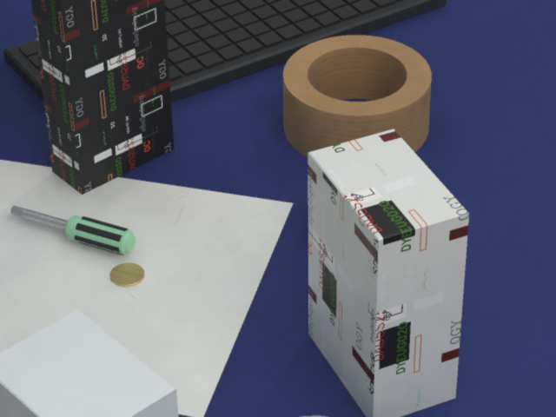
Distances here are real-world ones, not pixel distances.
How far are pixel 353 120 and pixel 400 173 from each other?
0.23 m

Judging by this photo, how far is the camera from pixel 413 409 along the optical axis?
1.01 m

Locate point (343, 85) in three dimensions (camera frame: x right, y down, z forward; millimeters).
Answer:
(52, -97, 1281)

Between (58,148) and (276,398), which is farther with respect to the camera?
(58,148)

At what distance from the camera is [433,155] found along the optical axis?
122.7cm

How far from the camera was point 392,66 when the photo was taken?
125.6 centimetres

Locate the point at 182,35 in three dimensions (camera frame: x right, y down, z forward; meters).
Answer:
(-0.079, -0.143, 1.338)

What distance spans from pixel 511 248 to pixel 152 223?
10.10 inches

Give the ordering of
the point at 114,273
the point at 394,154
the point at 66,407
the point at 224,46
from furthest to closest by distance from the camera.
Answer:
the point at 224,46 > the point at 114,273 > the point at 394,154 > the point at 66,407

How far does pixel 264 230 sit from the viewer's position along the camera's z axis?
3.794 feet

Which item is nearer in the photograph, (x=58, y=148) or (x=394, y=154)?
(x=394, y=154)

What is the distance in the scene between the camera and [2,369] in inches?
36.99

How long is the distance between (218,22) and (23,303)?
360 mm

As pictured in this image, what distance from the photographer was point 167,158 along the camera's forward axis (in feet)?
4.03

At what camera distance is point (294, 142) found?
1.23m

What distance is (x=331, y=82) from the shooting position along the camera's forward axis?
1.27m

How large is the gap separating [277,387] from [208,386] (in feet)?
0.14
